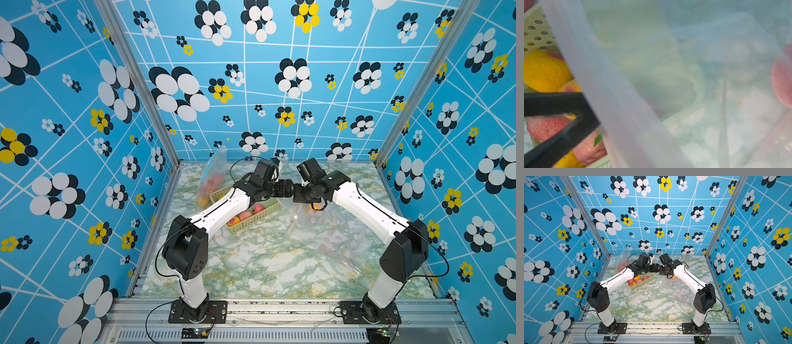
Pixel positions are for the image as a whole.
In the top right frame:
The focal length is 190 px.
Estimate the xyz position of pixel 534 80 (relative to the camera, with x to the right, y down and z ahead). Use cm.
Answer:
(-17.6, -0.2, 36.5)

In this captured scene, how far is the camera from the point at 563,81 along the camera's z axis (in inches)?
14.71

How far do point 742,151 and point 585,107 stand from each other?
0.199 metres

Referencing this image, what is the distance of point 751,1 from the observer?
0.843ft

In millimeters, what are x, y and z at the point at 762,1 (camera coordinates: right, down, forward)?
(143, -109, 249)

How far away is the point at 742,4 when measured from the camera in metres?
0.262

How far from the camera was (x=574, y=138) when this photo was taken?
132 mm

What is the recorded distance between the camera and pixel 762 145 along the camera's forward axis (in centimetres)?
22.3

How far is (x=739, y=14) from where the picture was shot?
0.261 meters

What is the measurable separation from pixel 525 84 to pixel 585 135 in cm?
31.6

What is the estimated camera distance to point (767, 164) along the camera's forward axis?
0.711 ft

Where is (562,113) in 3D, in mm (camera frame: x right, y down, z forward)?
(-49, 15, 124)

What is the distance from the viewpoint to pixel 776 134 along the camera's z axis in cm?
21.6

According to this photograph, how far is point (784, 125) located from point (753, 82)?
0.068 meters

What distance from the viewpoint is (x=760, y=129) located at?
0.747 feet

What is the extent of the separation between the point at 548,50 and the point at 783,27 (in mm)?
375
